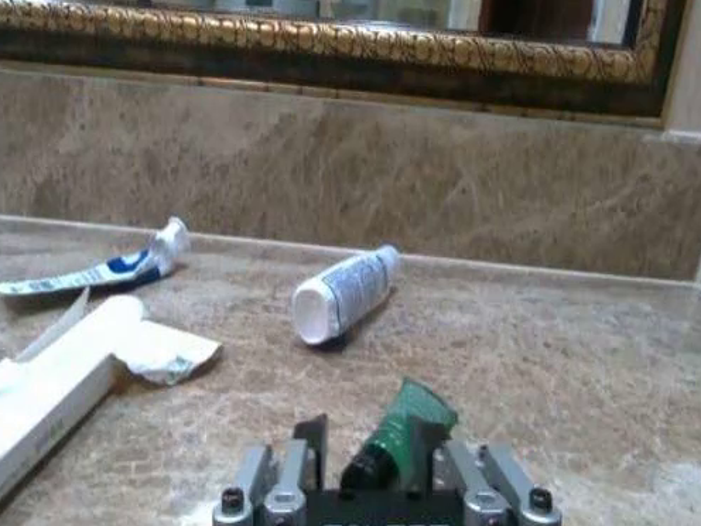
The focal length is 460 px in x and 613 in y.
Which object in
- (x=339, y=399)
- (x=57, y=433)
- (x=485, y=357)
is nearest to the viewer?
(x=57, y=433)

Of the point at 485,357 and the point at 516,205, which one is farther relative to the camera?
the point at 516,205

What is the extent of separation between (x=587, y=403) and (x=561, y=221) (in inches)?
9.30

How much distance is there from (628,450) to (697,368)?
14.2cm

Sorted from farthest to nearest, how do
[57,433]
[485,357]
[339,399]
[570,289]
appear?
1. [570,289]
2. [485,357]
3. [339,399]
4. [57,433]

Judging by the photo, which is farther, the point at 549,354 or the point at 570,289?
the point at 570,289

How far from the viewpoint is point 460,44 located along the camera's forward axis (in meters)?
0.458

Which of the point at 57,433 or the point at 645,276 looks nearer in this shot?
the point at 57,433

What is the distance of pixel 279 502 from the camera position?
4.97 inches

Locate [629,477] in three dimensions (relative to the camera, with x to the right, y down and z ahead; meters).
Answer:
(0.152, 0.088, 0.247)

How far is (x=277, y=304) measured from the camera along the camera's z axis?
1.285 ft

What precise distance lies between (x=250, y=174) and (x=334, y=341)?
0.218 meters

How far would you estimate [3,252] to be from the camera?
43.7 cm

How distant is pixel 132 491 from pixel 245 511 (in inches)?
4.75

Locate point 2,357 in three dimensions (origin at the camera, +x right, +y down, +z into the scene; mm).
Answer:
(-228, 46, 294)

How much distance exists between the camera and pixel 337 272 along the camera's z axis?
344mm

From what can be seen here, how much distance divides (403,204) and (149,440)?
33.3 cm

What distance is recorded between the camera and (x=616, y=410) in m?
0.299

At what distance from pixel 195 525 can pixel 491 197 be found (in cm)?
39.9

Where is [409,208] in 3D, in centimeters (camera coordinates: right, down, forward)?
(6.3, -4.4, 50.5)

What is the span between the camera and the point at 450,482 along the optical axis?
0.162m

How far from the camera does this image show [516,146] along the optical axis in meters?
0.488

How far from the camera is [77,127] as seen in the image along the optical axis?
1.632 ft
